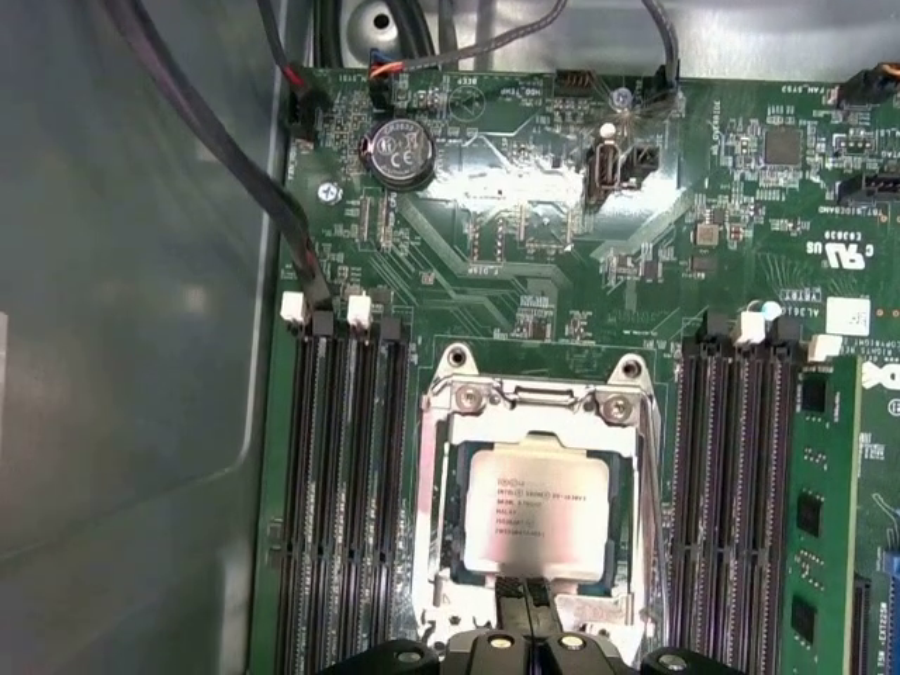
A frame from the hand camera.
object width the chip at 782,151 = 1.2 cm.
